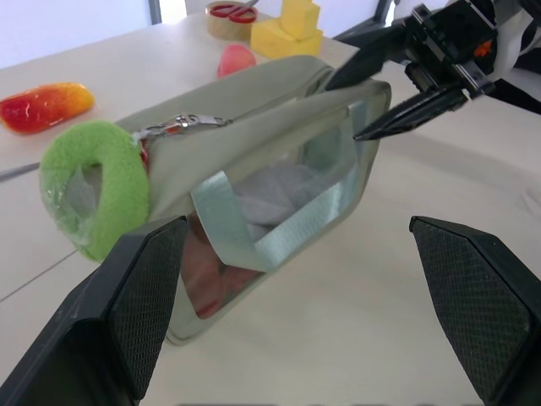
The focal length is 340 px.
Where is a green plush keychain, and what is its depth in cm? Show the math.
Location: (93, 144)
Edge pixels: (56, 220), (139, 145)
Apparent size = √((139 − 56)² + (220 − 145)²) = 112 px
Actual size ≈ 5.7 cm
Depth = focal length × actual size ÷ apparent size = 340 × 5.7 ÷ 112 = 17.3 cm
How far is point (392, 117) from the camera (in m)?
0.226
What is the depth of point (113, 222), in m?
0.159
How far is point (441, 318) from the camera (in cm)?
8.6
